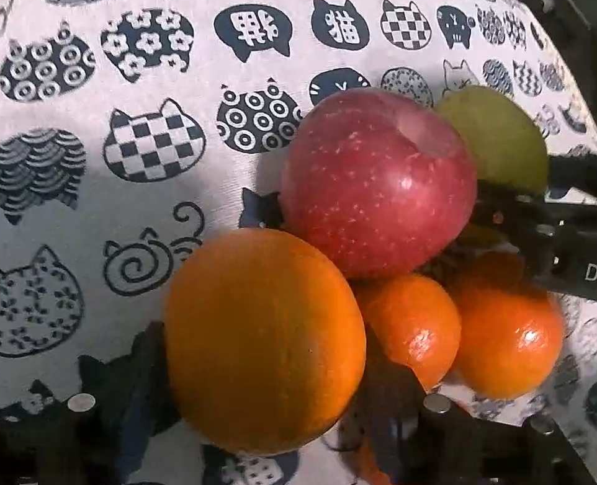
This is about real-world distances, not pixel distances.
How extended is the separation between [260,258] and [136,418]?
0.157ft

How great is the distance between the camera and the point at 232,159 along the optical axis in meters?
0.153

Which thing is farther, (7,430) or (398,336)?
(398,336)

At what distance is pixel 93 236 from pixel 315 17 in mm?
153

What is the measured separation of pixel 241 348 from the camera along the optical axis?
0.079 m

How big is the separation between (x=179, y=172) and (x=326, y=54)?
0.100 meters

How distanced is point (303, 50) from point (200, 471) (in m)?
0.192

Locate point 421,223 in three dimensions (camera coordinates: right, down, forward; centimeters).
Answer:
(3.6, -0.5, 10.9)

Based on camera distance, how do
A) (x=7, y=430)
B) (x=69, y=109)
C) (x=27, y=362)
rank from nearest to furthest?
(x=7, y=430) → (x=27, y=362) → (x=69, y=109)

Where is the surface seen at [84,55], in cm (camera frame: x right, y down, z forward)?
(-8.7, -7.8, 12.6)

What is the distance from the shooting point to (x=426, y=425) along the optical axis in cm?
7.2

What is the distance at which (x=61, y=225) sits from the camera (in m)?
0.117

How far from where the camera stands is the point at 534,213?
0.402ft

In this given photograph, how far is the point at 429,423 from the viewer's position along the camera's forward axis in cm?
7.2

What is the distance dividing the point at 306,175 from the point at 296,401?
6.2 centimetres

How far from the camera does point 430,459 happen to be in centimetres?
6.5

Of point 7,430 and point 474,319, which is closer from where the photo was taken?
point 7,430

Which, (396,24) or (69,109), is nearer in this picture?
(69,109)

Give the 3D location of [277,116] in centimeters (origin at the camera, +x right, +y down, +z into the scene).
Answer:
(-0.9, -5.7, 16.6)

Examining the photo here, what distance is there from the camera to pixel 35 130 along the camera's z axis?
115 millimetres

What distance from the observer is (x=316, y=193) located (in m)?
0.108

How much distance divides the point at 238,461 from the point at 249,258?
0.087 meters

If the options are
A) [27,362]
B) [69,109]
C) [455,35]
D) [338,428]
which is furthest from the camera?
[455,35]
